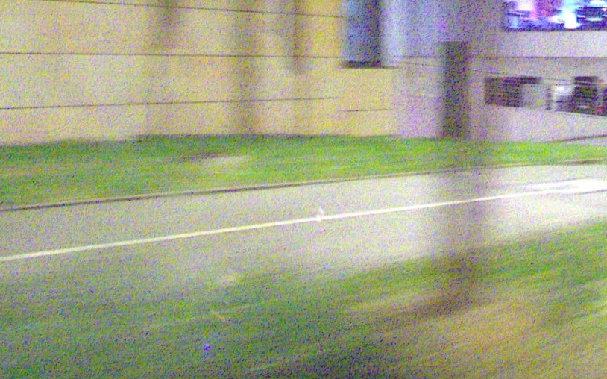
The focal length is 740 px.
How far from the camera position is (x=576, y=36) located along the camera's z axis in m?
26.9

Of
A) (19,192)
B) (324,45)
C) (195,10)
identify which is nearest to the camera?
(19,192)

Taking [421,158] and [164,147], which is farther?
[421,158]

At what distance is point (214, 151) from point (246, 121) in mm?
5077

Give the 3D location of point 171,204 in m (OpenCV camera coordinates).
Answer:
(-1.35, 0.13, 7.81)

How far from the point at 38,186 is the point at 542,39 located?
23.5 m

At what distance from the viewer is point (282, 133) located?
1335 centimetres

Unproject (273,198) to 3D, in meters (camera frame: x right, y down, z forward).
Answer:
(-0.32, 0.09, 8.27)

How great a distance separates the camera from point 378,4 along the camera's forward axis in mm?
29881

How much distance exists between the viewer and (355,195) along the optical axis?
8648 millimetres

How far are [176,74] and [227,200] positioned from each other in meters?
6.25

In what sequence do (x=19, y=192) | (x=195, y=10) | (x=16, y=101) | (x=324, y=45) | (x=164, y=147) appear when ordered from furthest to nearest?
(x=324, y=45)
(x=195, y=10)
(x=16, y=101)
(x=164, y=147)
(x=19, y=192)

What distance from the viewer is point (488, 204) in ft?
27.0

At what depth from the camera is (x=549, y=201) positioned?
8473 millimetres

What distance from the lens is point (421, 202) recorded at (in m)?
8.25

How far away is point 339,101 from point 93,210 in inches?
365

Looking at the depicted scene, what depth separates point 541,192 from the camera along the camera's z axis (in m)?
9.06

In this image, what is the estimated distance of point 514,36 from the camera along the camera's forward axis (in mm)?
27834

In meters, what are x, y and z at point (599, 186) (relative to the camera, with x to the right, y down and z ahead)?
(3.95, -0.03, 9.69)

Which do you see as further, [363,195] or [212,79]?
[212,79]

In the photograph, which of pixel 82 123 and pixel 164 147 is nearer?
pixel 164 147

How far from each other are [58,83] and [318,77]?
5.43 metres

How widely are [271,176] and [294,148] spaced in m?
1.05
